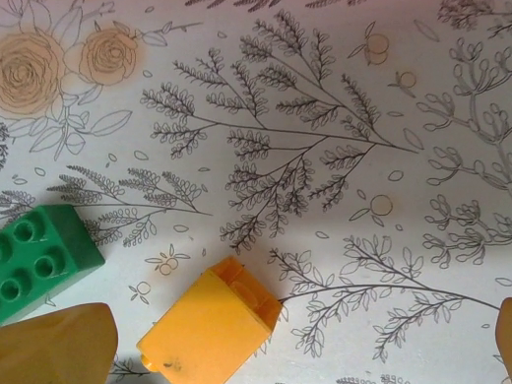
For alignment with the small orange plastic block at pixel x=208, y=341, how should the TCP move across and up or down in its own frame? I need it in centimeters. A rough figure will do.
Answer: 3 cm to the left; 4 cm down
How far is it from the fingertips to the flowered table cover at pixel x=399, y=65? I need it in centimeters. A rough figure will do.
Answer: approx. 12 cm
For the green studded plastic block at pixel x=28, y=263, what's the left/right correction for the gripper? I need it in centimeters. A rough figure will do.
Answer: 11 cm to the left
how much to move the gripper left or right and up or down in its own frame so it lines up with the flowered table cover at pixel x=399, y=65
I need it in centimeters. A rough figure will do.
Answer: 4 cm to the right; 4 cm up
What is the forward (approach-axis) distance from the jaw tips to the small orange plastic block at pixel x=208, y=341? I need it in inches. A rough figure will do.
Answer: approx. 1 in
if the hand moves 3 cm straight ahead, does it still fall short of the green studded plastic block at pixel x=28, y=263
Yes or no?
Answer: yes
